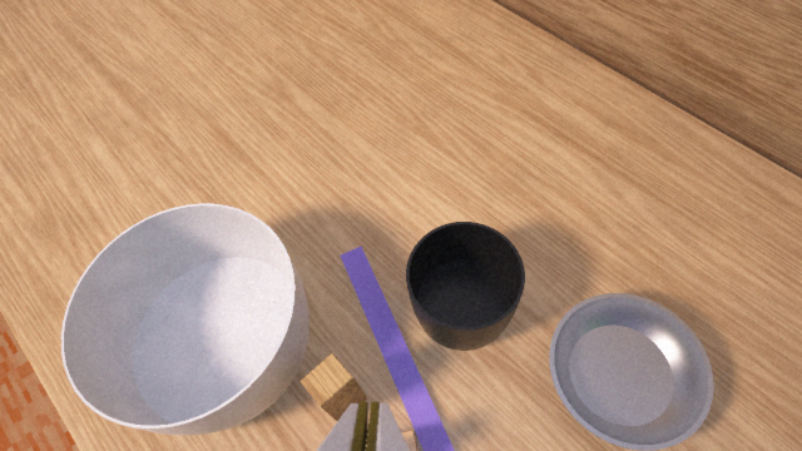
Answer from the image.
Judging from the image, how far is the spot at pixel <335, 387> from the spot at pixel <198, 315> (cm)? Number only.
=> 19
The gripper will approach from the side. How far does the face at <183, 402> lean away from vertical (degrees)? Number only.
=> 90
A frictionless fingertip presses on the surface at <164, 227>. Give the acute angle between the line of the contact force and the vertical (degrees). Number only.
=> 89
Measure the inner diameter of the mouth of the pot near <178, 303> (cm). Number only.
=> 18
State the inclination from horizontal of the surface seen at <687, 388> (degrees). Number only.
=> 46
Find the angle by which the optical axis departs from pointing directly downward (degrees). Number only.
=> 29
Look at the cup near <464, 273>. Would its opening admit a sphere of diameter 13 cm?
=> No.
